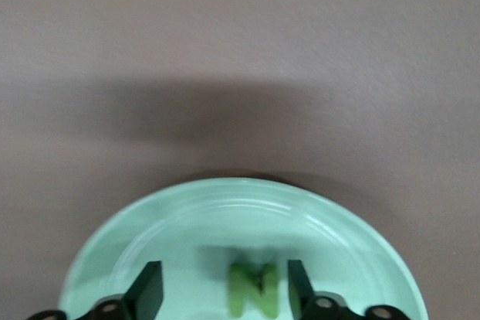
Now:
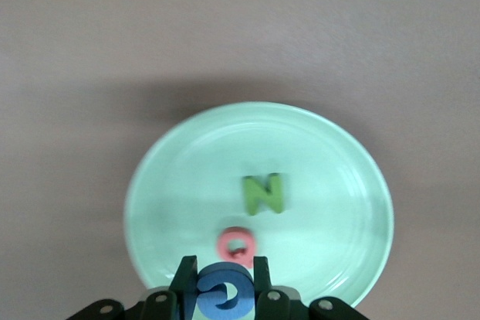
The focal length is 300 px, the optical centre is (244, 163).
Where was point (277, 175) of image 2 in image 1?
[274, 269]
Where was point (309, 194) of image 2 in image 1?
hidden
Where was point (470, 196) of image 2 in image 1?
out of view
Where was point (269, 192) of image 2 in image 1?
[261, 291]
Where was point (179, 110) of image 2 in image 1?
[149, 166]
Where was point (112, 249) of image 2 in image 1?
out of view
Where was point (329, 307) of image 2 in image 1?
on the gripper
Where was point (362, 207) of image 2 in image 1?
out of view
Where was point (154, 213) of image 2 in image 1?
hidden
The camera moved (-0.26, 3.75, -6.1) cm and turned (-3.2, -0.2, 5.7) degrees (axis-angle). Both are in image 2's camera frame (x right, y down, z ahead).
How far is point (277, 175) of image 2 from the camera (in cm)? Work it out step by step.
In image 1: (274, 269)
Lens distortion: small
Without the rotation = (274, 269) rotated by (3.2, 0.2, -5.7) degrees = (284, 247)
Parallax in y = 247 - 175 = 72 px
Pixels from centre = 247 - 163 = 84 px
Depth = (focal length × move down - pixels from centre × move ahead) / parallax = (300 × 3.75 - 84 × (-6.1)) / 72 = (1125 - (-512.4)) / 72 = 1637.4 / 72 = 22.7 cm
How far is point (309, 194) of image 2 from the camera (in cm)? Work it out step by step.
In image 1: hidden, so can't triangulate
Estimated depth ≈ 23.2 cm
